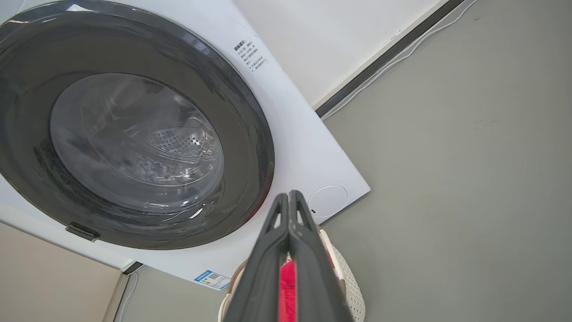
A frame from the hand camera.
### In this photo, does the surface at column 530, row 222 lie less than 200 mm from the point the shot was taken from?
No.

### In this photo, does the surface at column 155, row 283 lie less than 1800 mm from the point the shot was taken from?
Yes.

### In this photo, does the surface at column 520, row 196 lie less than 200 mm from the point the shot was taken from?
No.

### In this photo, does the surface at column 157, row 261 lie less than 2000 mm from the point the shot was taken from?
Yes.

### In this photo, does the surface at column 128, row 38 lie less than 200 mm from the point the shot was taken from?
No.

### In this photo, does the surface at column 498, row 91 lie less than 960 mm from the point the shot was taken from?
Yes.

